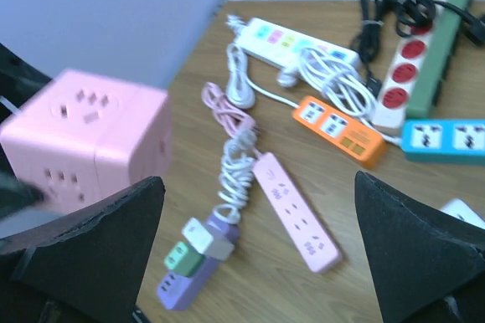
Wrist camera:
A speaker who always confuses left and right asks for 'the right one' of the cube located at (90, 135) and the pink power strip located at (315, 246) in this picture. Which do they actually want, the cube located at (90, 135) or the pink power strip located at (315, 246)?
the cube
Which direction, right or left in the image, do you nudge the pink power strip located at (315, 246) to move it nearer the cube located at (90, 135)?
left
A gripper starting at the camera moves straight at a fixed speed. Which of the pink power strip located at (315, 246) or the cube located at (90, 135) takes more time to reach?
the pink power strip
